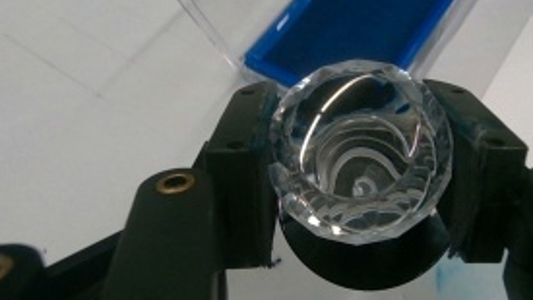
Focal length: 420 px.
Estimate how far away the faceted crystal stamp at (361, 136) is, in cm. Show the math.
True span ≈ 4.2 cm
Opposite edges: (361, 60), (361, 244)
Span in pixels = 244 − 60 = 184 px
Depth = focal length × true span ÷ span in pixels = 420 × 4.2 ÷ 184 = 9.6 cm
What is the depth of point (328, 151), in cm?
9.8
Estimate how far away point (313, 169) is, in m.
0.096
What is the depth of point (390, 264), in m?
0.103
